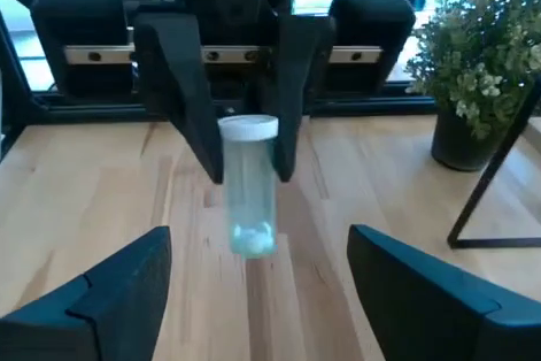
The cap sits 6.2cm from the gripper's fingertips.
The lateral shift required before the jaws line up with the pale green medicine bottle is 0.1cm to the left.
Counting only the direction the gripper points, the pale green medicine bottle is ahead of the jaw tips by 5.9cm.
